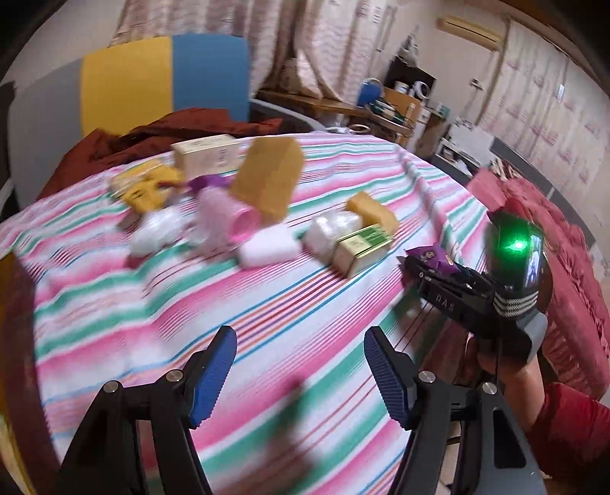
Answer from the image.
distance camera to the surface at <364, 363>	168 millimetres.
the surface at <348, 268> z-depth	219 millimetres.
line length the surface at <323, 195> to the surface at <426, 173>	418 millimetres.
